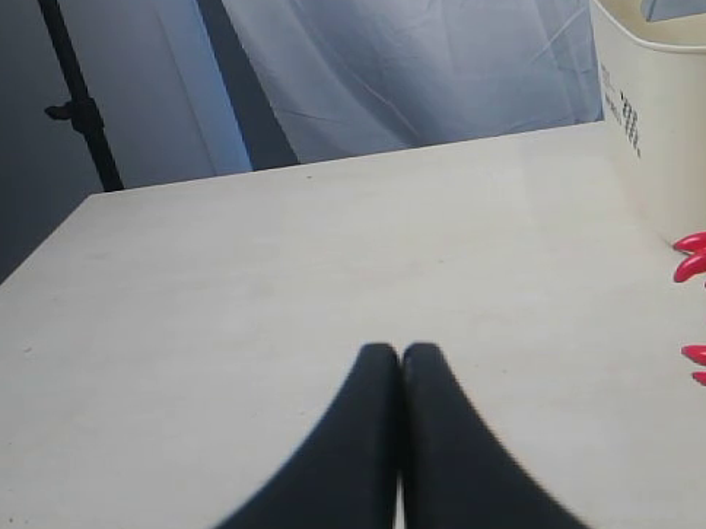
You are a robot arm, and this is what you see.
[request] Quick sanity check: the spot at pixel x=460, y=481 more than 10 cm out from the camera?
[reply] no
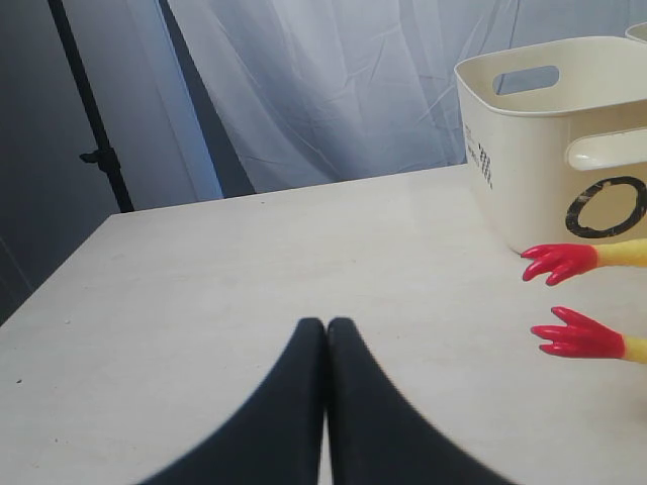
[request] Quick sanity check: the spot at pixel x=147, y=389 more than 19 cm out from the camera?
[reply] yes
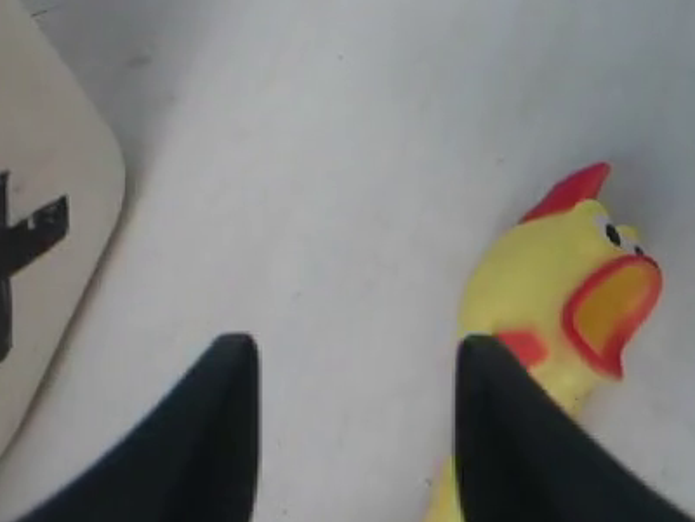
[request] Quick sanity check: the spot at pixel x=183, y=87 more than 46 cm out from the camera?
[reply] no
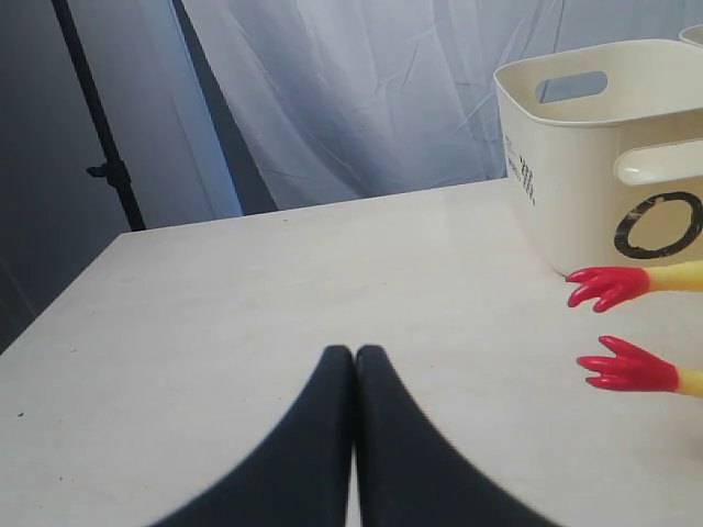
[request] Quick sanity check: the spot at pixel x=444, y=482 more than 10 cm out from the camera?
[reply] no
